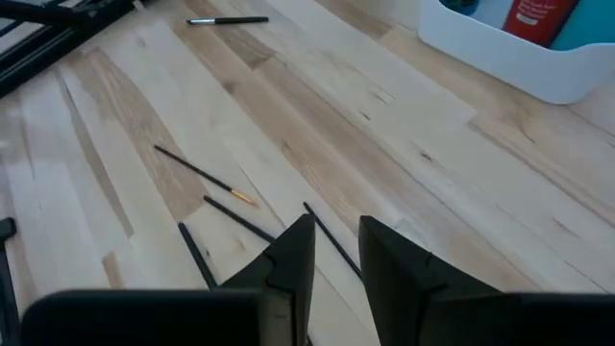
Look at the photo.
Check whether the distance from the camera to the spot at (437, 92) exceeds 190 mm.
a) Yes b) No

a)

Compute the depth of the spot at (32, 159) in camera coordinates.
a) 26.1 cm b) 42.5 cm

b)

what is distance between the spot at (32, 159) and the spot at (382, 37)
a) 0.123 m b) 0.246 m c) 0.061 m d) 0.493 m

d)

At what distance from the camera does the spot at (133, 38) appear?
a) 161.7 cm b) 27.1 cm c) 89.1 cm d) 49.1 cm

d)

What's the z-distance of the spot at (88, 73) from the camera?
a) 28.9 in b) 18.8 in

b)

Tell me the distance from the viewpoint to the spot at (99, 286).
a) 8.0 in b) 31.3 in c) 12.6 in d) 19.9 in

c)

